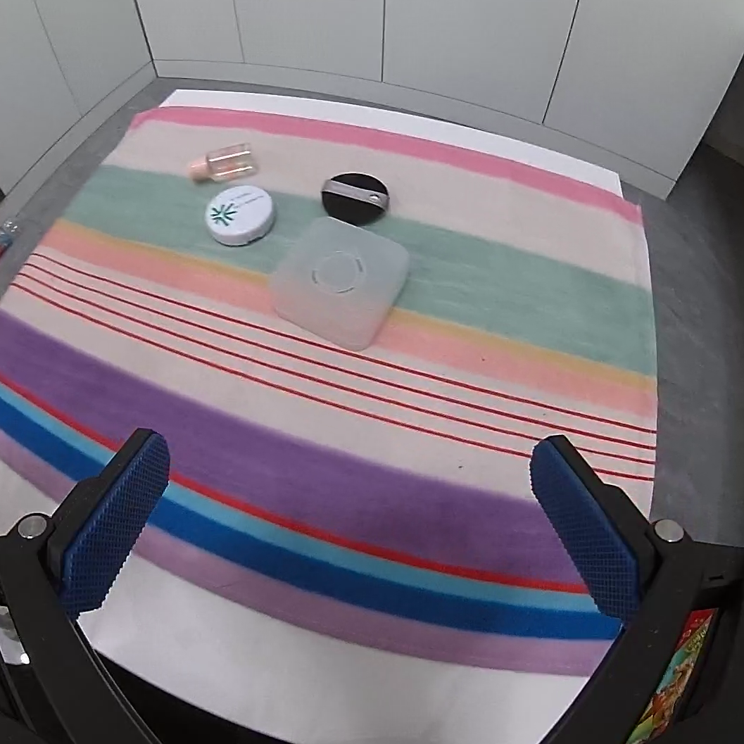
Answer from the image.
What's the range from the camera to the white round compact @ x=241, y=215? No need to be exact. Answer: Maybe 33 centimetres.
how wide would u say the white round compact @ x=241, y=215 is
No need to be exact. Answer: That'd be about 6 centimetres.
